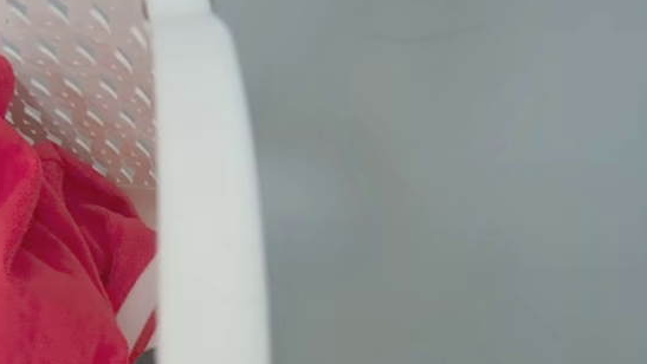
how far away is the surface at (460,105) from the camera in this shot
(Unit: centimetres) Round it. Approximately 42cm.
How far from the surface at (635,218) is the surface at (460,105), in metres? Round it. Approximately 0.12m.
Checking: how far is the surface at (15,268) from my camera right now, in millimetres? Approximately 130mm.
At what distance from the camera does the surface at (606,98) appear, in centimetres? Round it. Approximately 41cm.
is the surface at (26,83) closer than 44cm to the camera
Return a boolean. True
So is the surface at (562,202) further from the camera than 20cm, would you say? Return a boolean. True
